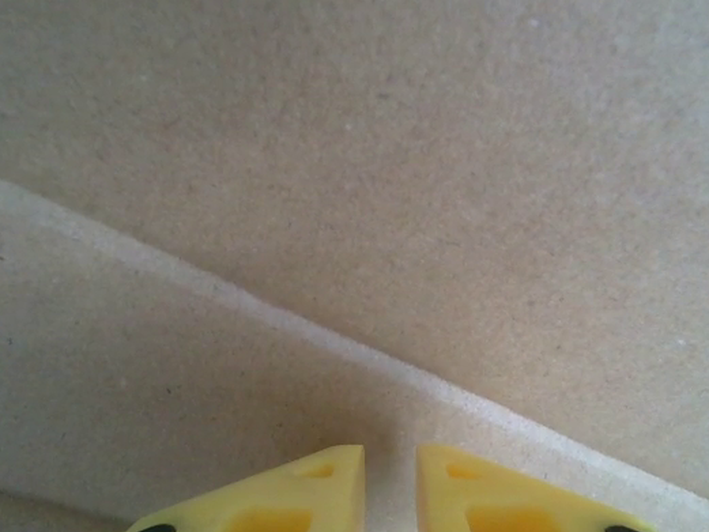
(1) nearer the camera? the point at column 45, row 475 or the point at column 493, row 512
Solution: the point at column 493, row 512
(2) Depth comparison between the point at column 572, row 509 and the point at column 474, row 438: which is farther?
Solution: the point at column 474, row 438
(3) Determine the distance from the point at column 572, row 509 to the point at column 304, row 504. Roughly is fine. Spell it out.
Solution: thirty-four millimetres
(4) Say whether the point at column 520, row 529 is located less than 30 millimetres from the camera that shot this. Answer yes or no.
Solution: no
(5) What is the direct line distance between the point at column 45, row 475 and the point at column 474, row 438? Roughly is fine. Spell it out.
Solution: seventy-seven millimetres
